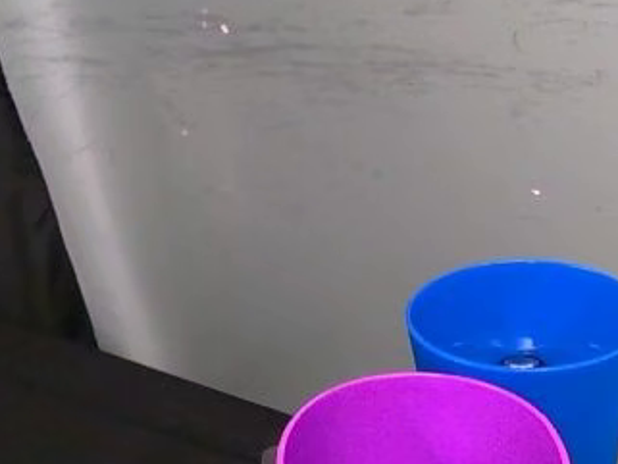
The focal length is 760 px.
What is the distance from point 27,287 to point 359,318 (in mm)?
403

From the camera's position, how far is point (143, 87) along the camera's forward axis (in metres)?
0.865

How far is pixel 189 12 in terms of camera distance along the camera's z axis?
2.557ft

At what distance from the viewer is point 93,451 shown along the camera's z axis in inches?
18.14

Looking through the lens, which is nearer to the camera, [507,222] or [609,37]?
[609,37]

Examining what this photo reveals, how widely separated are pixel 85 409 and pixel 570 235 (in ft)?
1.322

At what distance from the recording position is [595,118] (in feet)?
1.893

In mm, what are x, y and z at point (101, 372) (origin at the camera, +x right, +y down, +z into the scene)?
(-144, 98, 539)

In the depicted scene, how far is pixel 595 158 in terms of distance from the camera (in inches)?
23.23

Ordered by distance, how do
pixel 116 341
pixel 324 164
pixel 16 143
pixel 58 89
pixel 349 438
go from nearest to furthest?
pixel 349 438, pixel 324 164, pixel 16 143, pixel 58 89, pixel 116 341

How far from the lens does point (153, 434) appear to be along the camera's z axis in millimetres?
466

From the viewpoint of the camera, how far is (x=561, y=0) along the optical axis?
21.92 inches

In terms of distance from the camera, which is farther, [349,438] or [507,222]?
[507,222]

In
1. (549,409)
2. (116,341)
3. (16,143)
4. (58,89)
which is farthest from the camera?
(116,341)

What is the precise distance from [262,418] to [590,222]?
324 mm

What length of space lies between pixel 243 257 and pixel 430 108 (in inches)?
12.55

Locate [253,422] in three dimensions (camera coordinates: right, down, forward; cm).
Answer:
(-3.3, 11.5, 46.3)

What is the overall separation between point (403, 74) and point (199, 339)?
1.625ft

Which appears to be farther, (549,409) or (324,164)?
(324,164)

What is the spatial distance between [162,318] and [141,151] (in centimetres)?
24.2

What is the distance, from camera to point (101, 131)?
3.088 feet

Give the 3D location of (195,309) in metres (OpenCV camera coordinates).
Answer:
(-0.142, 0.098, 0.978)

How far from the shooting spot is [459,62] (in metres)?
0.626
